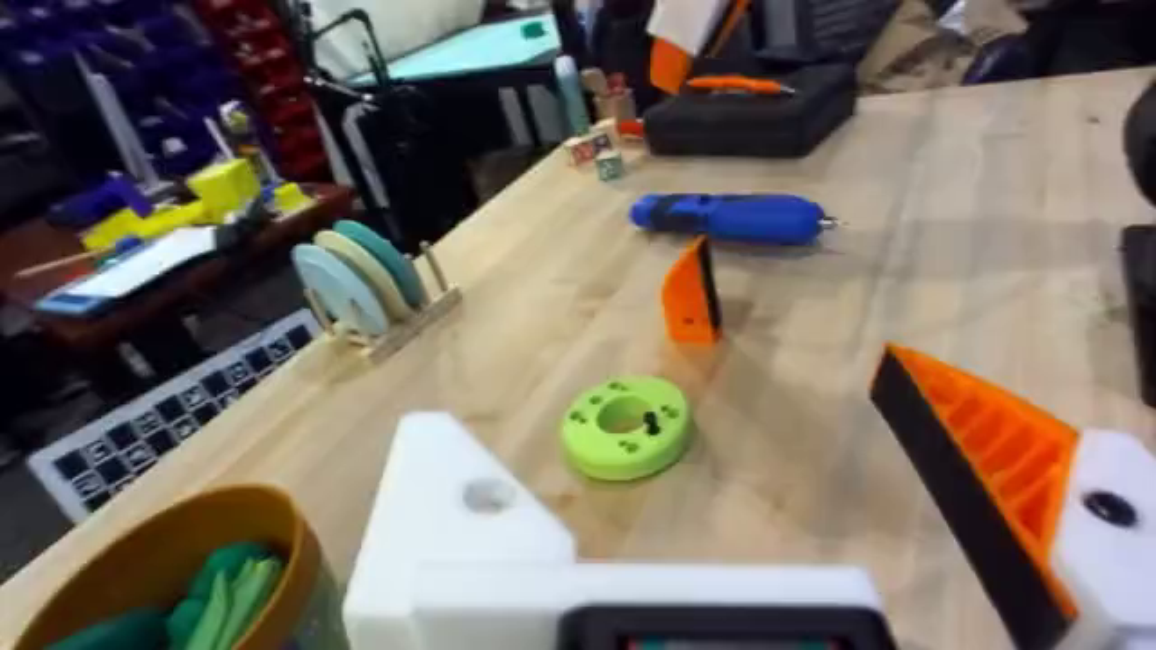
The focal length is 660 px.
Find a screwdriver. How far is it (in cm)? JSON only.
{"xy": [784, 219], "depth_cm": 58.6}
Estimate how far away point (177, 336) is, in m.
1.489
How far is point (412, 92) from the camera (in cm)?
220.9
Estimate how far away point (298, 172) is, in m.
3.882
